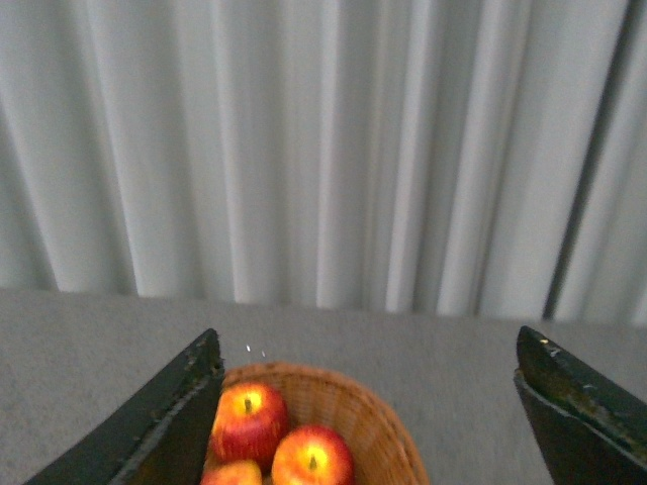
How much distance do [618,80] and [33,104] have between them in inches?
29.33

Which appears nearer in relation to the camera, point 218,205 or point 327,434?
point 327,434

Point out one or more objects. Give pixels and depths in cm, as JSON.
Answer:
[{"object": "apple basket", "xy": [369, 409], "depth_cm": 36.4}]

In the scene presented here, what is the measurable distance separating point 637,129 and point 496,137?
0.519 feet

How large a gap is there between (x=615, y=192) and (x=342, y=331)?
40.8cm

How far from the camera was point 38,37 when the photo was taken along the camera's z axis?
1.691 ft

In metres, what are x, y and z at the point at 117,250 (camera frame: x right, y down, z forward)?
(-0.352, 0.003, 0.689)

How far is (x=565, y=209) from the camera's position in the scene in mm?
530

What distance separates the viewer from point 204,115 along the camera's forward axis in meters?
0.558

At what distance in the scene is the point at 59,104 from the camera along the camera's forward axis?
55.9 cm

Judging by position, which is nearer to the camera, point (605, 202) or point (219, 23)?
point (219, 23)

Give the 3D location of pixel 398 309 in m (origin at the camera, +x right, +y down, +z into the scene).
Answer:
(0.120, 0.097, 0.638)

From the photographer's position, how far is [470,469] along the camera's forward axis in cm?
38.0

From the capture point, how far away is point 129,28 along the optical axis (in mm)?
497

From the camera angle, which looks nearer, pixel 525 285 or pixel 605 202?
pixel 605 202

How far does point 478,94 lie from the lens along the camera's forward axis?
496 mm

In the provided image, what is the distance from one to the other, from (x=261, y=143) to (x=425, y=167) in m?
0.227

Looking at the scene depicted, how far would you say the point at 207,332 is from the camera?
0.093 meters
